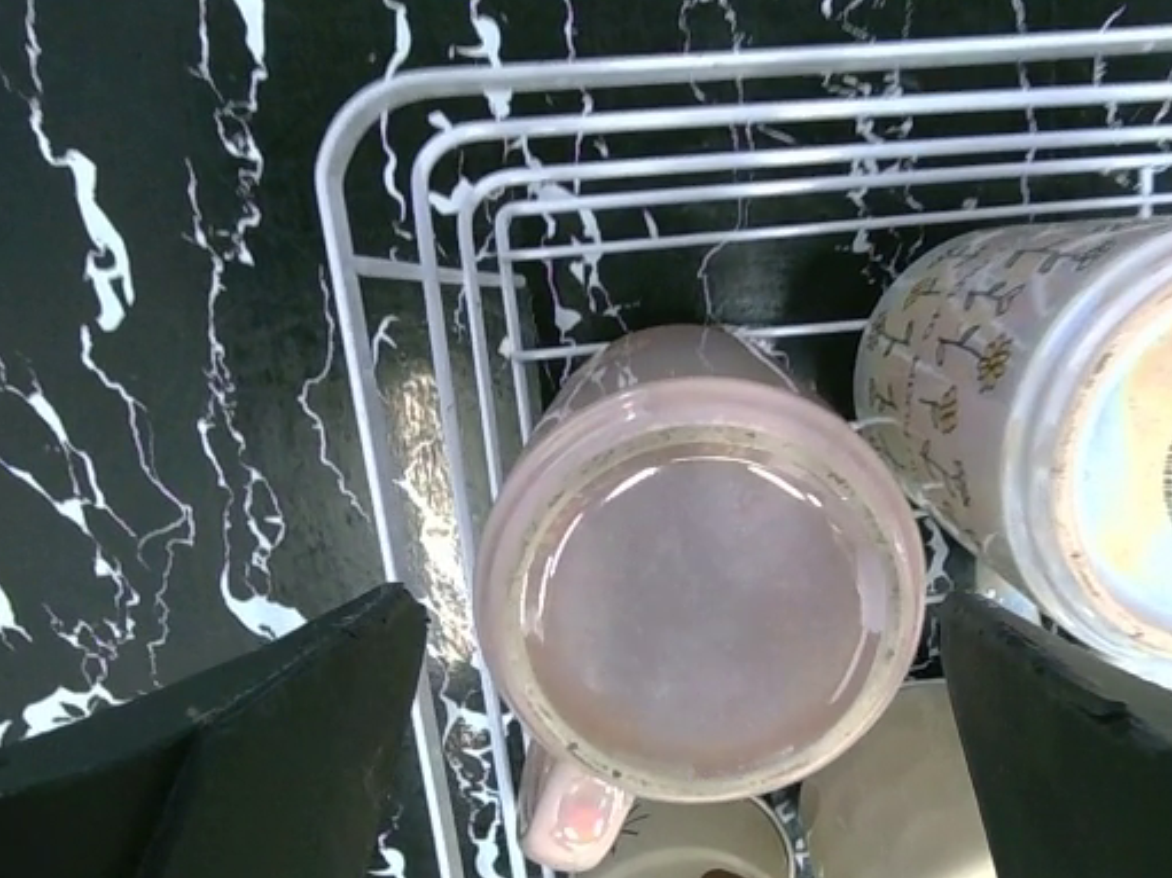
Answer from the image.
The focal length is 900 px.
Should the pinkish-beige cup go down or up in the frame in order to reach the patterned cream mug? up
Please say whether the pinkish-beige cup is narrow enough for gripper fingers that open to 45 mm. Answer yes or no. no
Consider the patterned cream mug. Is the pinkish-beige cup to its right or its left in the image? left
